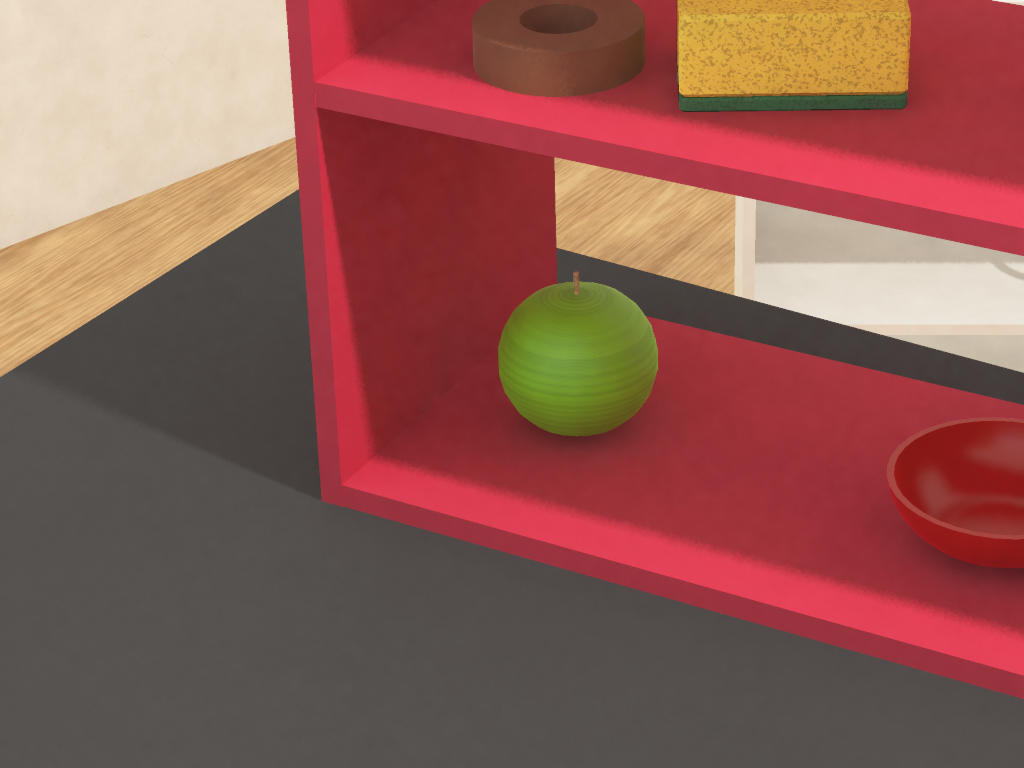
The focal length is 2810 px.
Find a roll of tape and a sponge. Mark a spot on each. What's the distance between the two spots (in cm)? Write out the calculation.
Roll of tape: pixel (558, 45), depth ≈ 112.0 cm
Sponge: pixel (792, 55), depth ≈ 109.2 cm
Difference in the image plane ≈ 9.1 cm
Depth difference = 112.0 - 109.2 = 2.8 cm
Distance = √(difference in the image plane² + depth difference²) = √(9.1² + 2.8²) = 9.5 cm
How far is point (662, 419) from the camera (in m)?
1.280
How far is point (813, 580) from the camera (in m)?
1.163
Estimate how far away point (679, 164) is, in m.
1.072
